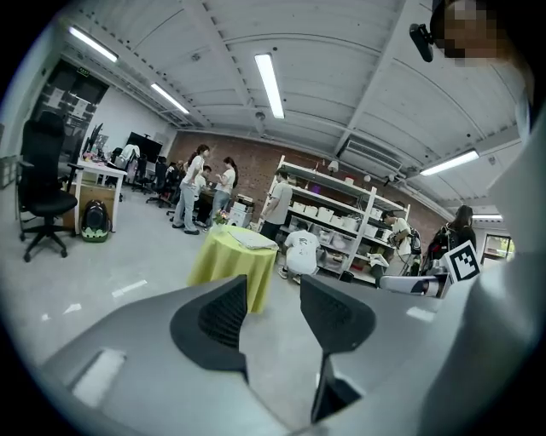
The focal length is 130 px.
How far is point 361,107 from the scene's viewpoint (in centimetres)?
128.8

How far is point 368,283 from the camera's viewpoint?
230.3 centimetres

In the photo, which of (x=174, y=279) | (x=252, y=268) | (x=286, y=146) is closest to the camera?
(x=252, y=268)

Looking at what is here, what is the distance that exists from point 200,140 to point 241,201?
2.71 metres

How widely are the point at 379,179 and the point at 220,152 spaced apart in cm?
426.9

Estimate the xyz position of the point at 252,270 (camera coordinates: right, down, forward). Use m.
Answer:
(-0.125, 0.322, 0.700)

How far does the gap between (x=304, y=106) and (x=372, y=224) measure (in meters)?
2.78

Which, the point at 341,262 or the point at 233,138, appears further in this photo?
the point at 233,138

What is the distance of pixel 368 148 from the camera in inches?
78.29

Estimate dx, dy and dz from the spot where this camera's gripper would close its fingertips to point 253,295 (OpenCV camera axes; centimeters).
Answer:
(-13.7, 45.3, 60.6)

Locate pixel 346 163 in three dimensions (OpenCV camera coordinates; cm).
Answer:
(168.6, -119.0, 267.5)

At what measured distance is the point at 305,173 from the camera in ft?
8.22

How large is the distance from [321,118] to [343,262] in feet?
8.88

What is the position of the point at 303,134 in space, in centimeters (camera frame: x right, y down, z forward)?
(69.3, -193.6, 279.5)

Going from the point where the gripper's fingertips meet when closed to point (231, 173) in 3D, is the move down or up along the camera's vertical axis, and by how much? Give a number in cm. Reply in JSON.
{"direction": "up", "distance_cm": 80.0}

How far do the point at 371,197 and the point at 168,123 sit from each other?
625.1cm

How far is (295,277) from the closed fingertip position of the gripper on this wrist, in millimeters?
1882

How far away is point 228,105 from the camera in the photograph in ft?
7.20

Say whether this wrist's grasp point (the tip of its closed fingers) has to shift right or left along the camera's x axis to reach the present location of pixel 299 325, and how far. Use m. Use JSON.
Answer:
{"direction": "right", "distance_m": 0.222}

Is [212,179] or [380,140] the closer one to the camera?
[380,140]

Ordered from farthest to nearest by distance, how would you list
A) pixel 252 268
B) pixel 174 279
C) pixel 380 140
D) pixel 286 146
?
pixel 286 146 > pixel 380 140 > pixel 174 279 > pixel 252 268

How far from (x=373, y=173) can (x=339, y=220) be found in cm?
166.2

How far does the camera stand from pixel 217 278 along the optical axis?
0.63 m

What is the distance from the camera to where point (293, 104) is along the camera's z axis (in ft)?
6.28

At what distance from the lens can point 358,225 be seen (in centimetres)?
225.1

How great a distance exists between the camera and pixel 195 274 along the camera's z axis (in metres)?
0.67

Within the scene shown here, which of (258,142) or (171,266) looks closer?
(171,266)
